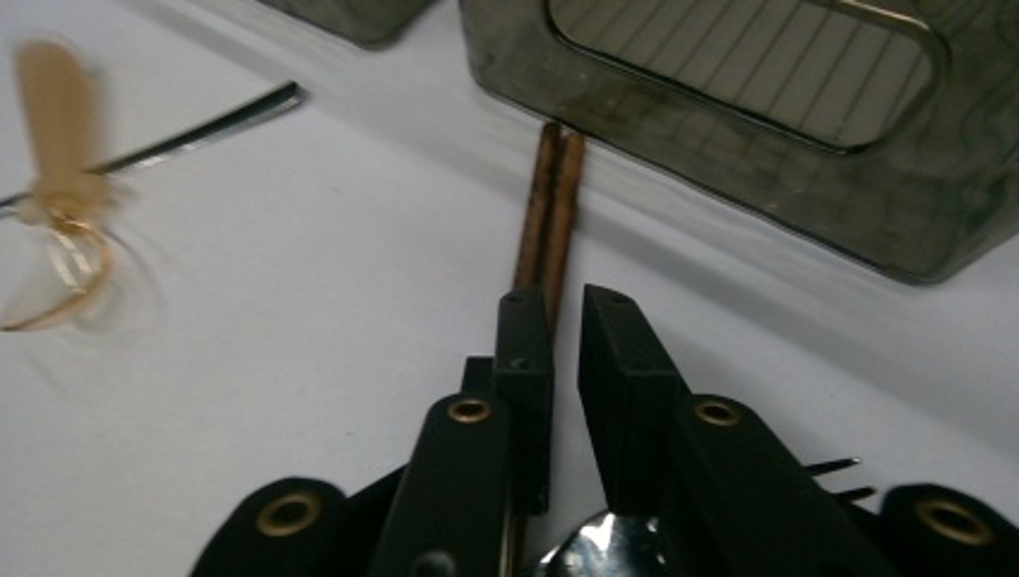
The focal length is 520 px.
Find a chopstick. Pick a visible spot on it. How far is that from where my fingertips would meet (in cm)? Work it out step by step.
Where the fingertips would meet: at (550, 319), depth ≈ 11.2 cm
Chopstick: at (541, 253), depth ≈ 14.4 cm
Ahead = object depth - fingertip depth = 14.4 - 11.2 = 3.2 cm
Right of the fingertips ≈ 0.0 cm
Down from the fingertips ≈ -1.6 cm
Distance = sqrt(ahead^2 + right^2 + down^2) = sqrt(3.2^2 + 0.0^2 + (-1.6)^2) = 3.6 cm
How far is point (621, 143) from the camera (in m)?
0.153
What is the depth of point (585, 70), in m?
0.139
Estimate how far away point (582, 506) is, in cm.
11.7
